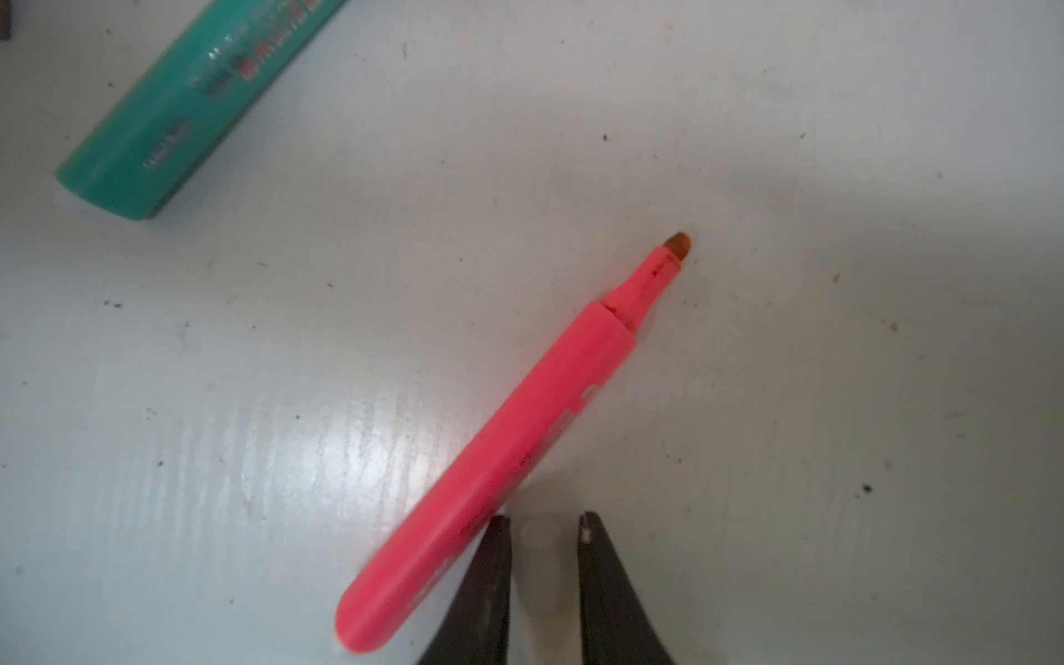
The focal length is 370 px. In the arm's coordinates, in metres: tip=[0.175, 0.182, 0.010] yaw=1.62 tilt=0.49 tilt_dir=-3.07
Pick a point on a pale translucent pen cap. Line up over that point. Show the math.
Pale translucent pen cap: pixel (541, 569)
Where the gripper would land: (541, 530)
Gap right in the image ≈ 0.000 m
Gap up in the image ≈ -0.009 m
Image right, in the arm's axes = (cos(yaw), sin(yaw)) = (cos(1.62), sin(1.62)) = (-0.049, 0.999)
Image up, in the arm's axes = (-sin(yaw), cos(yaw)) = (-0.999, -0.049)
Move = gap right × image right + gap up × image up = 0.000 × (-0.049, 0.999) + (-0.009) × (-0.999, -0.049) = (0.009, 0.000) m
Goal = tip + move = (0.175, 0.182) + (0.009, 0.000) = (0.184, 0.182) m
Distance to move = √(0.009² + 0.000²) = 0.009 m
Lined up to begin with (within 0.02 m)? 0.009 < 0.02, so yes
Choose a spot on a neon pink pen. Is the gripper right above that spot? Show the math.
Neon pink pen: pixel (518, 438)
Where the gripper would land: (541, 530)
Gap right in the image ≈ -0.005 m
Gap up in the image ≈ 0.025 m
Image right, in the arm's axes = (cos(yaw), sin(yaw)) = (cos(1.62), sin(1.62)) = (-0.049, 0.999)
Image up, in the arm's axes = (-sin(yaw), cos(yaw)) = (-0.999, -0.049)
Move = gap right × image right + gap up × image up = -0.005 × (-0.049, 0.999) + 0.025 × (-0.999, -0.049) = (-0.025, -0.006) m
Goal = tip + move = (0.175, 0.182) + (-0.025, -0.006) = (0.150, 0.176) m
Distance to move = √((-0.025)² + (-0.006)²) = 0.026 m
Lined up (within 0.02 m)? 0.026 ≥ 0.02, so no
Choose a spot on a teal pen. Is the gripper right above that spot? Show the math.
Teal pen: pixel (190, 97)
Where the gripper would land: (541, 530)
Gap right in the image ≈ -0.080 m
Gap up in the image ≈ 0.099 m
Image right, in the arm's axes = (cos(yaw), sin(yaw)) = (cos(1.62), sin(1.62)) = (-0.049, 0.999)
Image up, in the arm's axes = (-sin(yaw), cos(yaw)) = (-0.999, -0.049)
Move = gap right × image right + gap up × image up = -0.080 × (-0.049, 0.999) + 0.099 × (-0.999, -0.049) = (-0.095, -0.085) m
Goal = tip + move = (0.175, 0.182) + (-0.095, -0.085) = (0.080, 0.097) m
Distance to move = √((-0.095)² + (-0.085)²) = 0.127 m
Lined up (within 0.02 m)? 0.127 ≥ 0.02, so no
